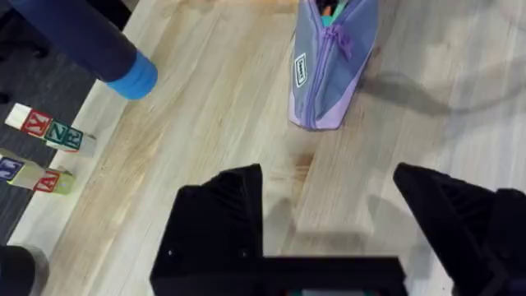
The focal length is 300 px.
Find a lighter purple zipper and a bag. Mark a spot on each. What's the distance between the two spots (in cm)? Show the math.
Lighter purple zipper: pixel (329, 32), depth ≈ 32.9 cm
Bag: pixel (333, 48), depth ≈ 33.4 cm
Offset in the image plane ≈ 1.6 cm
Depth offset = 33.4 − 32.9 = 0.5 cm
Total distance = √(offset in the image plane² + depth offset²) = √(1.6² + 0.5²) = 1.7 cm
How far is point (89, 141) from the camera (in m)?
0.470
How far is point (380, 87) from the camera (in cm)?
40.0
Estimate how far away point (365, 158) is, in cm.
37.7
